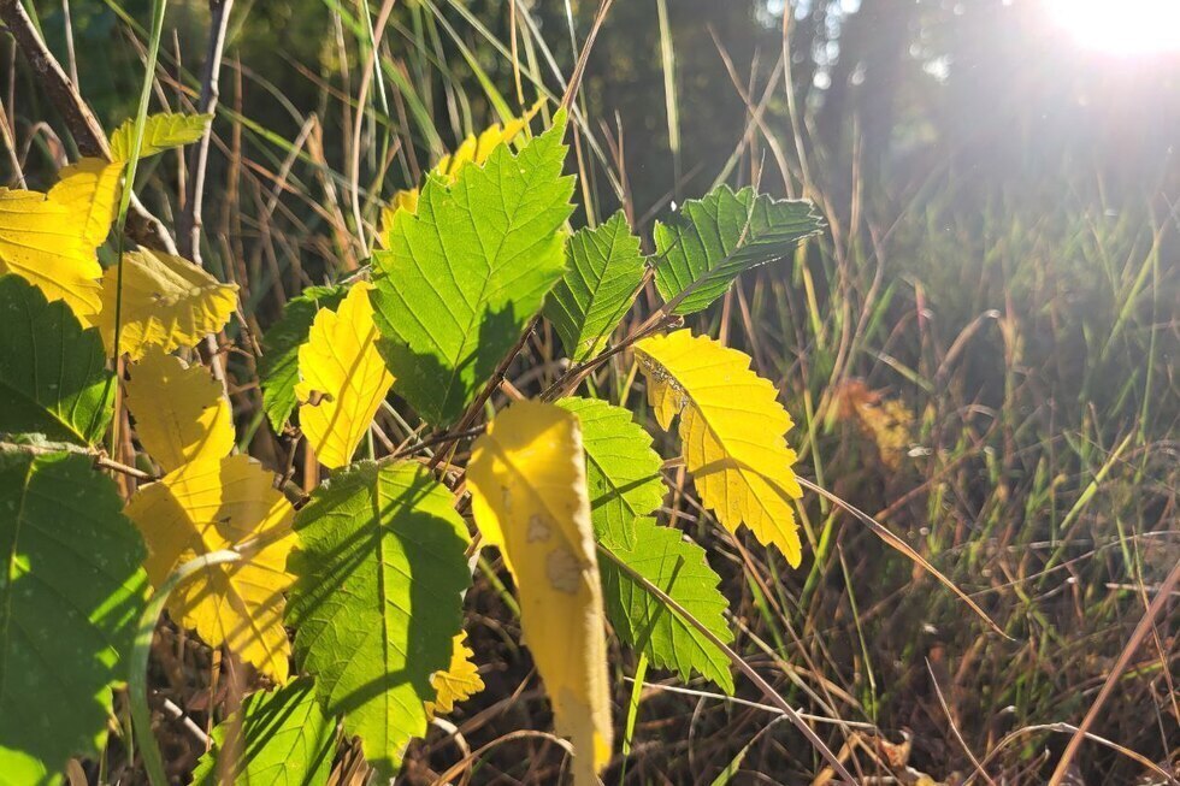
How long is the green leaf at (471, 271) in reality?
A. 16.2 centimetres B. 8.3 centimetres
B. 8.3 centimetres
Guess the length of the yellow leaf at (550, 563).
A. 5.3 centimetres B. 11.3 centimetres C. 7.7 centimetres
C. 7.7 centimetres
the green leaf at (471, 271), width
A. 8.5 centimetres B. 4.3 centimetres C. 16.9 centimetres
B. 4.3 centimetres
